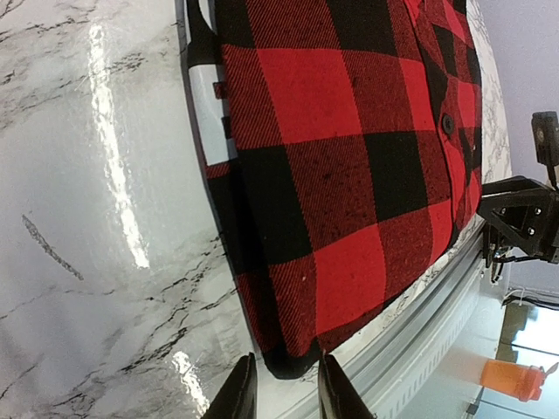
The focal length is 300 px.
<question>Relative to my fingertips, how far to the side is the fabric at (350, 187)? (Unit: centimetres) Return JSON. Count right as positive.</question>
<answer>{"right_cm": 2.5}</answer>
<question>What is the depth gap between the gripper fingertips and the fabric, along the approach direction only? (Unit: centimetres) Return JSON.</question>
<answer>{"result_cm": 4.8}</answer>
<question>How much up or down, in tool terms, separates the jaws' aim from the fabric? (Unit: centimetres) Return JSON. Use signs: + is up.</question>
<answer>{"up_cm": 4.9}</answer>
